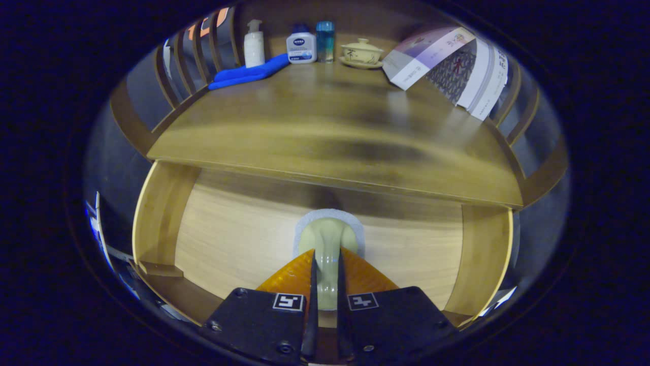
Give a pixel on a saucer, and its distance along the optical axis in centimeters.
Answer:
[360,65], 22.1 centimeters

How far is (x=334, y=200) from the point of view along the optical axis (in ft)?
0.723

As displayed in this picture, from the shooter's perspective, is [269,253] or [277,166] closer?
[277,166]

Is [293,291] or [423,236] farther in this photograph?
[423,236]

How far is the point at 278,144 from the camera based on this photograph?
0.122 metres

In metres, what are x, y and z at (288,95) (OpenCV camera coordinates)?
(-0.049, -0.122, 0.162)

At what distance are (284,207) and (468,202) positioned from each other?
217mm

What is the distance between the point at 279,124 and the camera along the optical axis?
13.4 centimetres

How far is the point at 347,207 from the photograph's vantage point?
0.214m

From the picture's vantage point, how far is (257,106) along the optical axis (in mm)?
152

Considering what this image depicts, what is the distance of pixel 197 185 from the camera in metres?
0.227

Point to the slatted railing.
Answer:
(193, 66)

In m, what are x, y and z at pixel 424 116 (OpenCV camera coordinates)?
(0.109, -0.090, 0.148)

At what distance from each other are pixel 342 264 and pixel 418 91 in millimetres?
280

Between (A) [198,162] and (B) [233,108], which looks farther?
(B) [233,108]

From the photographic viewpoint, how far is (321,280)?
0.354 feet

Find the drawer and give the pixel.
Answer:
(238,239)

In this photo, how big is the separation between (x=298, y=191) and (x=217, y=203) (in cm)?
13.9

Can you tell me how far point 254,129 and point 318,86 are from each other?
0.363 ft

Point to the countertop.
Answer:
(330,132)

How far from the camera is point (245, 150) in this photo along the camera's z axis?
0.393ft

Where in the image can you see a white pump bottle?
[254, 46]

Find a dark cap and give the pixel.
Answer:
[300,28]
